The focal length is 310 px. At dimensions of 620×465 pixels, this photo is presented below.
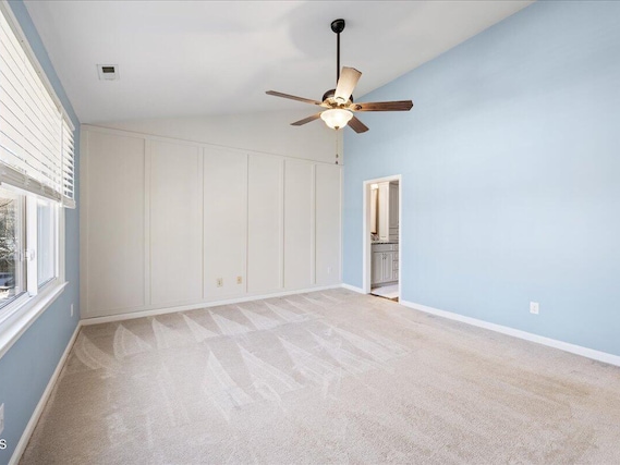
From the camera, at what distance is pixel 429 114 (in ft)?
13.5

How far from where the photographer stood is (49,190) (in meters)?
2.14

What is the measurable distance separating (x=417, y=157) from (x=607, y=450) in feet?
11.5

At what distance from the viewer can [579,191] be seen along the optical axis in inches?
109

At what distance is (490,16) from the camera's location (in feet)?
10.6

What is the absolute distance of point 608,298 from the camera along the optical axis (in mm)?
2619

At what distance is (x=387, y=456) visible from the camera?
158 centimetres

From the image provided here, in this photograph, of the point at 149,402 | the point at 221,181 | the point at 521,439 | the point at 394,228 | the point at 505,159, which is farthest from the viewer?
the point at 394,228

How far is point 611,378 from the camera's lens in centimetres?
235

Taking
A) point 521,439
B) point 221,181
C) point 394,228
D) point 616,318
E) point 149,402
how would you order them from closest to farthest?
point 521,439 → point 149,402 → point 616,318 → point 221,181 → point 394,228

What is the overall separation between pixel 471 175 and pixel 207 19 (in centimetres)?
317

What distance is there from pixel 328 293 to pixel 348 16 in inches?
153

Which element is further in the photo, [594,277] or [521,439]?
[594,277]

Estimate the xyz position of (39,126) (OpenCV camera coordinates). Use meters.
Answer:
(-1.72, -0.67, 2.00)

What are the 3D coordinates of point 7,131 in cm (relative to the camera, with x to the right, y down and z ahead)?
(-148, -49, 154)

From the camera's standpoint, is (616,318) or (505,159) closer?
(616,318)

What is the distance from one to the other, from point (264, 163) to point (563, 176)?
148 inches

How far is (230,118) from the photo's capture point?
4554mm

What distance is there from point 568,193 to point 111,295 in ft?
16.7

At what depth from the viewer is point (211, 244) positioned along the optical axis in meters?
4.41

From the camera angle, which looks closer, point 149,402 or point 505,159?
point 149,402

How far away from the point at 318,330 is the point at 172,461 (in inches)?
80.8

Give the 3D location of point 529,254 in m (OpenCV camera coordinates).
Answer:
(2.29, 0.23, 3.13)
